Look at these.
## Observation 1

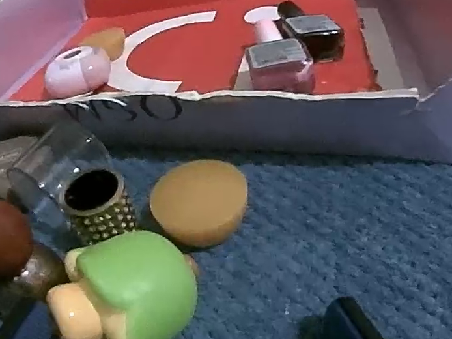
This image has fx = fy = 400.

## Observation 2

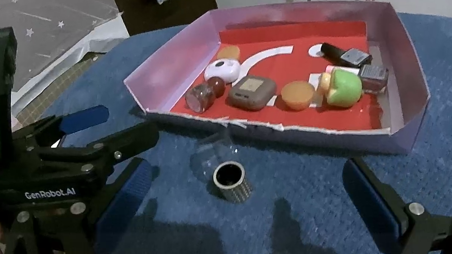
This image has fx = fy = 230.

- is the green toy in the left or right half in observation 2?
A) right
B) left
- A
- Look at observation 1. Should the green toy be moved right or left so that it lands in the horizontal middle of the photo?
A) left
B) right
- B
